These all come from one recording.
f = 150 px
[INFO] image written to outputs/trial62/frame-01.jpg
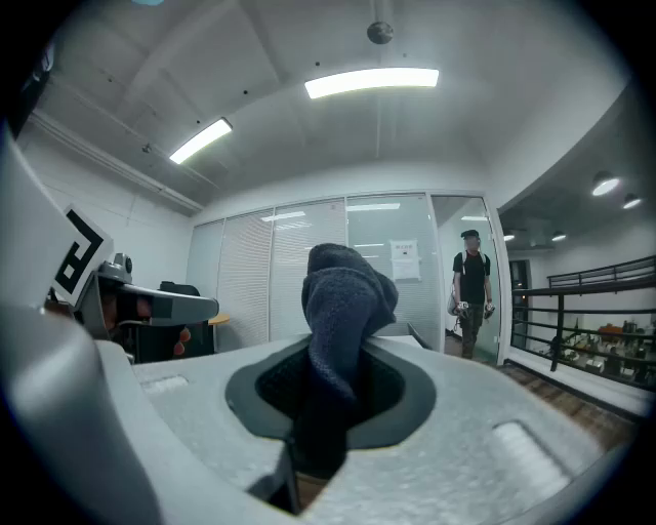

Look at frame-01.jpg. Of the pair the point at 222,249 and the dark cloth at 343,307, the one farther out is the point at 222,249.
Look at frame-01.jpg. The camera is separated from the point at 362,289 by 10 cm.
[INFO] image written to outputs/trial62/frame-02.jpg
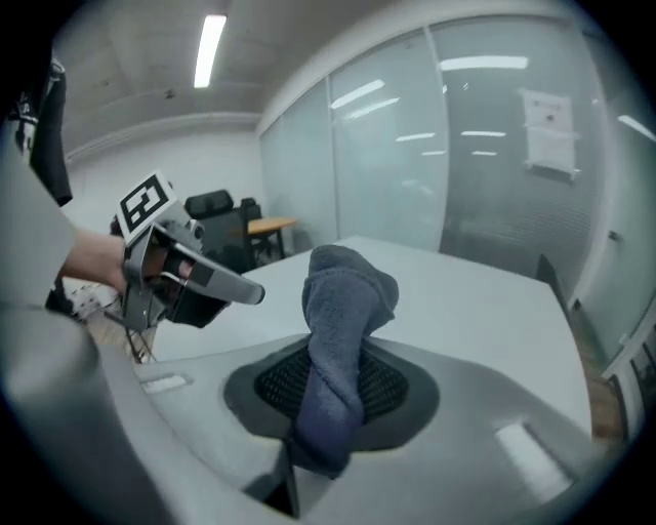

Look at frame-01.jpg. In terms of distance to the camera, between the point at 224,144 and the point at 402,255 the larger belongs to the point at 224,144.
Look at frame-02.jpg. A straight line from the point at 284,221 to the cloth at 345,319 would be 187 cm long.
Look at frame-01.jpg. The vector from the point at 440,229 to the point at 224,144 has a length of 381 cm.
